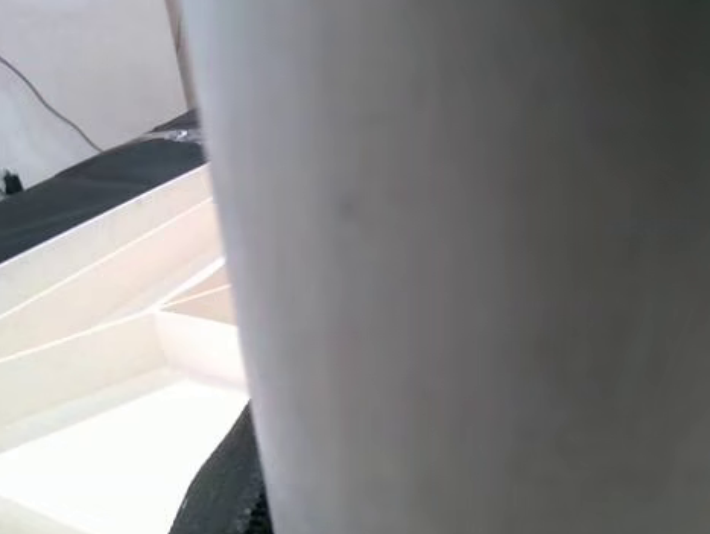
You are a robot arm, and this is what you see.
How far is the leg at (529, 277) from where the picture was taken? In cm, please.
approximately 4 centimeters
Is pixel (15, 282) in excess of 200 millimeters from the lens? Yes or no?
yes
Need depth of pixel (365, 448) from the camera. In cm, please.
approximately 5 centimeters
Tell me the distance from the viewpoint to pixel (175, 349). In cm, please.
approximately 30 centimeters
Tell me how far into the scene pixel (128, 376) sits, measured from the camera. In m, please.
approximately 0.28 meters
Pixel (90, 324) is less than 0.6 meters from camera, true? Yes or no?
yes
